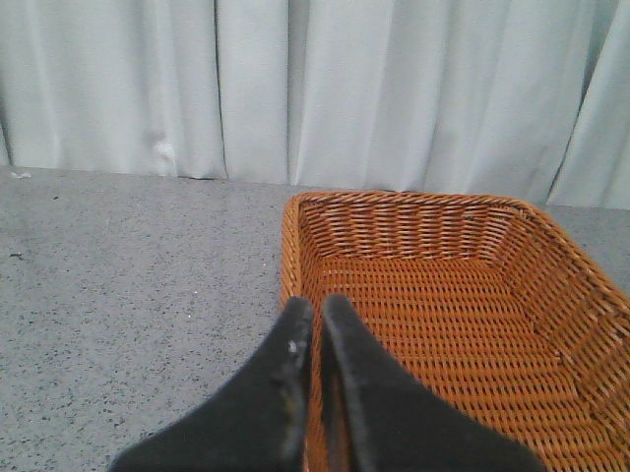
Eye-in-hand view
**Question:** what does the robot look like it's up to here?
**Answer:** reaching toward a basket, though the exact task isn't clear

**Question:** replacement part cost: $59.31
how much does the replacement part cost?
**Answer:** $59.31

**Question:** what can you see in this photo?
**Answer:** a brown woven basket on a grey speckled surface, a white curtain behind, and a blurry dark gripper in front.

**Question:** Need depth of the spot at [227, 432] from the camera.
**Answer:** 6.0 cm

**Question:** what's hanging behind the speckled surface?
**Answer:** a white curtain

